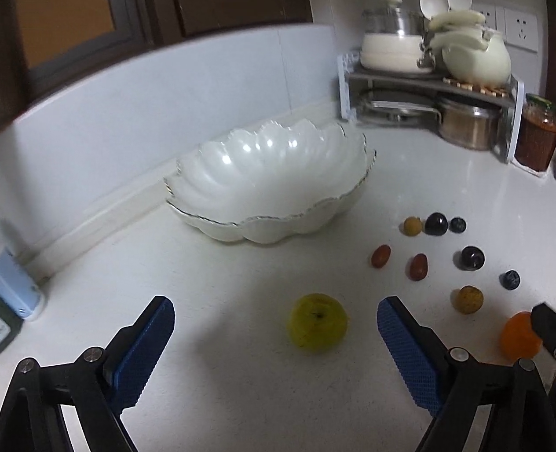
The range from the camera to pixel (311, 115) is 59.3 cm.
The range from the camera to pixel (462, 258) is 23.5 cm.
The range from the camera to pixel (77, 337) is 24.0 cm.
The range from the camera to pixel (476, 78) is 35.8 cm.
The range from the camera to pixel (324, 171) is 40.7 cm.
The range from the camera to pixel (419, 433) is 13.4 cm.
